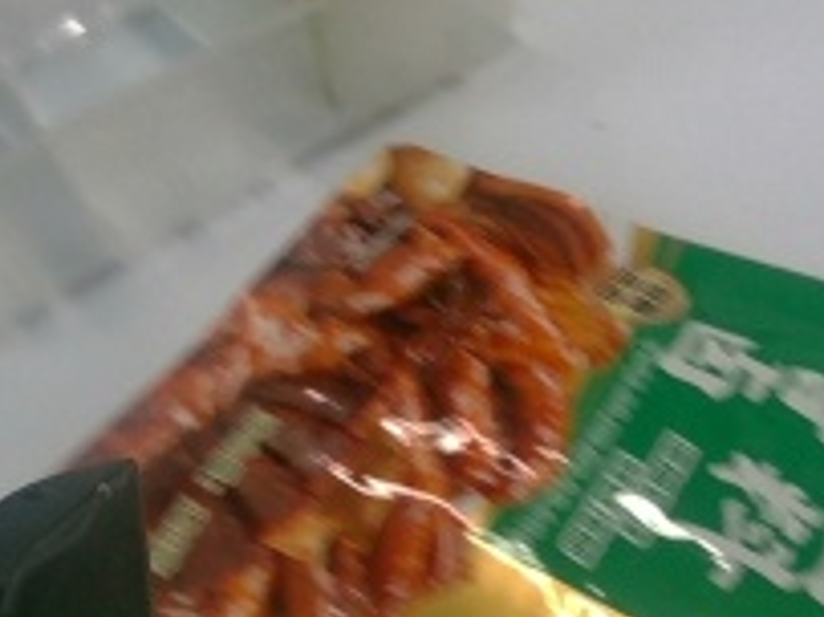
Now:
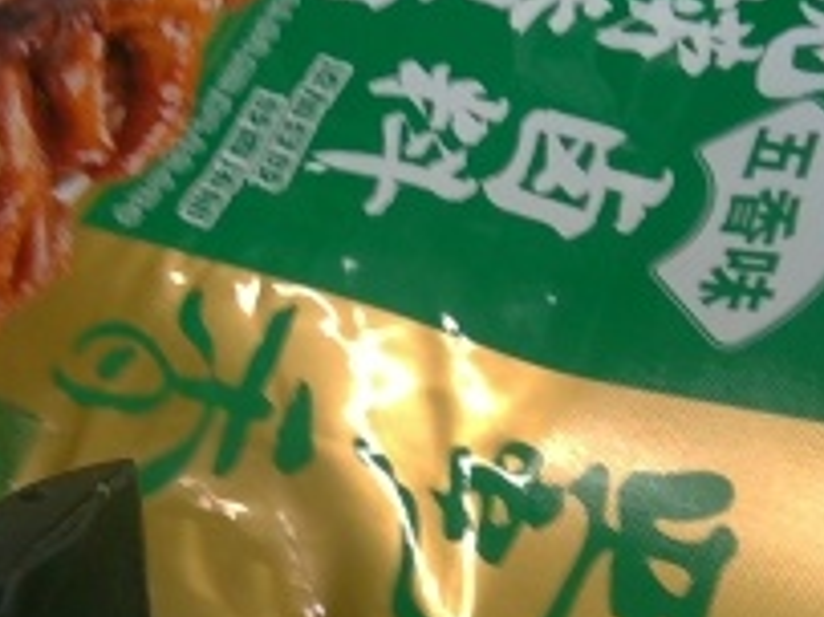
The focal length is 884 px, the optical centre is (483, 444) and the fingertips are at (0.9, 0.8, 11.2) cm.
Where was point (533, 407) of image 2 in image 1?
out of view
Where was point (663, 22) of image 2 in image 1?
out of view
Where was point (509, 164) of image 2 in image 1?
out of view
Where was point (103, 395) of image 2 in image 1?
out of view
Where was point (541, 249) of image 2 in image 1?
out of view
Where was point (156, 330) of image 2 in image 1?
out of view
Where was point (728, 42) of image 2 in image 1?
out of view
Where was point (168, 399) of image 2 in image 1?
out of view
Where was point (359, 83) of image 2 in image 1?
[702, 464]
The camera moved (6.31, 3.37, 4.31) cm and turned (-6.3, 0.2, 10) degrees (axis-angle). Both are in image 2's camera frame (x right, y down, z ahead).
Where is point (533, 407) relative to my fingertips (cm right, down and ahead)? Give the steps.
Match in image 1: out of view, so can't triangulate
Estimated depth ≈ 11.3 cm
Right of the camera = (x - centre x) × depth / focal length = (533 - 483) × 11.3 / 884 = 0.6 cm
Down from the camera = (y - centre y) × depth / focal length = (407 - 444) × 11.3 / 884 = -0.5 cm
Offset = (right, down, depth) - fingertips = (0.6, -0.5, 11.3) - (0.9, 0.8, 11.2) = (-0.3, -1.3, 0.1) cm
Is that point where the fingertips would close? maybe
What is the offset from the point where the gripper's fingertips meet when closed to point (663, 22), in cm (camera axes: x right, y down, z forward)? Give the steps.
Match in image 1: out of view, so can't triangulate
Estimated depth ≈ 13.6 cm
Right of the camera = (x - centre x) × depth / focal length = (663 - 483) × 13.6 / 884 = 2.8 cm
Down from the camera = (y - centre y) × depth / focal length = (22 - 444) × 13.6 / 884 = -6.5 cm
Offset = (right, down, depth) - fingertips = (2.8, -6.5, 13.6) - (0.9, 0.8, 11.2) = (1.9, -7.3, 2.4) cm
Is that point where the fingertips would close? no
